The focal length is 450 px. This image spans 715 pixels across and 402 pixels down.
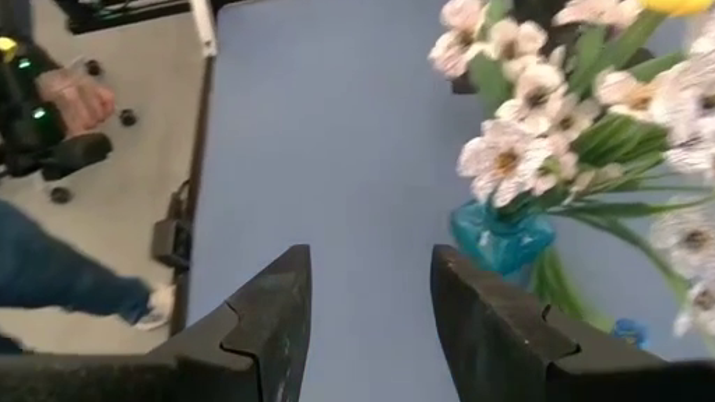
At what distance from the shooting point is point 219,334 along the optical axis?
63mm

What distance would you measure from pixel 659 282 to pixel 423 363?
0.785 feet

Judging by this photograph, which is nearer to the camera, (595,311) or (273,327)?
(273,327)

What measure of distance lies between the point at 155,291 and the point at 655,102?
1411mm

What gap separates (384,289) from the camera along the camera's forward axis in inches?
19.15

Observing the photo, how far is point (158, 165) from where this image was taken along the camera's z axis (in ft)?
5.490

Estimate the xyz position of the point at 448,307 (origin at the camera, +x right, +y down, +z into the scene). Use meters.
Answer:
(0.018, 0.021, 0.093)

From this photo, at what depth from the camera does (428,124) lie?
22.19 inches

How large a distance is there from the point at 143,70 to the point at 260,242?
171.8 centimetres

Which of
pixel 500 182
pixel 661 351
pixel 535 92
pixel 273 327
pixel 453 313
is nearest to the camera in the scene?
pixel 273 327

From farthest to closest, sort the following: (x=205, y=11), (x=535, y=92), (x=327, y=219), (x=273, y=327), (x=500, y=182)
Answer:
(x=205, y=11), (x=327, y=219), (x=535, y=92), (x=500, y=182), (x=273, y=327)

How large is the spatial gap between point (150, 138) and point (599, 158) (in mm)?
1779

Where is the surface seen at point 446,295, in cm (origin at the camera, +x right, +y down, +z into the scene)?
(1.8, 1.9, 9.4)

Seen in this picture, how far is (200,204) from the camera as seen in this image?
565mm

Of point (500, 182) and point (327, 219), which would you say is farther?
point (327, 219)

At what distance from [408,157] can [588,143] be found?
0.311 m

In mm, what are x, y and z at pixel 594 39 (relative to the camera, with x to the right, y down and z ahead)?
(124, -85, 243)

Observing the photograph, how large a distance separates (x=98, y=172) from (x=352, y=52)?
147.7 centimetres

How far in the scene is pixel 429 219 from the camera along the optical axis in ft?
1.678

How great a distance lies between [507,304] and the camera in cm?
7.6

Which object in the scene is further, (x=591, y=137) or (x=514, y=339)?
(x=591, y=137)

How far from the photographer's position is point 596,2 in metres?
0.235

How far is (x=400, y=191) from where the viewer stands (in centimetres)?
53.2
